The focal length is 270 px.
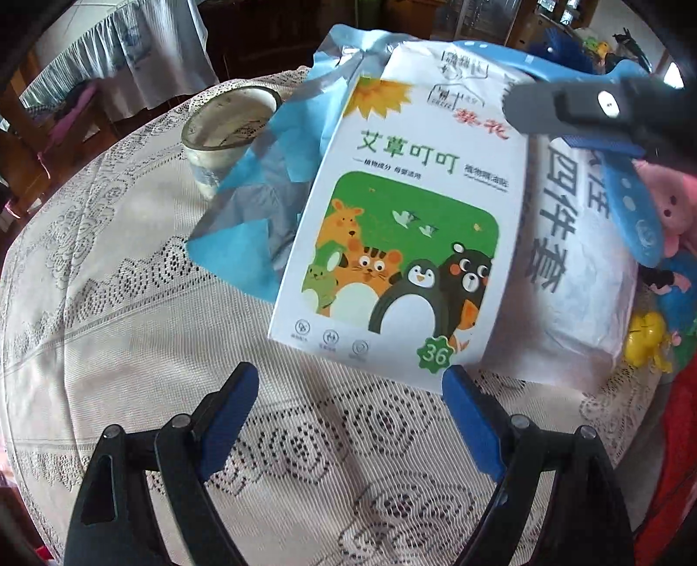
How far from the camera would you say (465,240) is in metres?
0.114

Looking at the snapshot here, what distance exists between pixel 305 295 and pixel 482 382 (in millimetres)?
108

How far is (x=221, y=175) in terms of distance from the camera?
0.147 meters

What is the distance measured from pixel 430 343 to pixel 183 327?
137mm

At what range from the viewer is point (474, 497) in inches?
4.28

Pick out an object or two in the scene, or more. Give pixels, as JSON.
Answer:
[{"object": "lace tablecloth", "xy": [131, 331]}, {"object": "yellow toy", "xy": [649, 335]}, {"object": "glass cup", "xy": [229, 131]}]

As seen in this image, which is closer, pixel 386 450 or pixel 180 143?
pixel 386 450

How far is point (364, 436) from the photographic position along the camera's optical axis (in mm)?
122

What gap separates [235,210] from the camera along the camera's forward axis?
12.5 cm

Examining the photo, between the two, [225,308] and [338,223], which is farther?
[225,308]

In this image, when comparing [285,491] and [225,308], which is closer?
[285,491]

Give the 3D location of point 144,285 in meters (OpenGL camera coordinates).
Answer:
(-0.140, 0.007, -0.145)

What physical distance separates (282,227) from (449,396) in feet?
0.406

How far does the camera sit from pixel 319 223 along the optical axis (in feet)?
0.401

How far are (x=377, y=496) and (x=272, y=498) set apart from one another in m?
0.055

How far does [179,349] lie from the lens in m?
0.132

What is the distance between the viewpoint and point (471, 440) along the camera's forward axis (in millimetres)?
77

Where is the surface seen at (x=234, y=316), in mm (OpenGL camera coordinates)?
(-64, -12, -141)
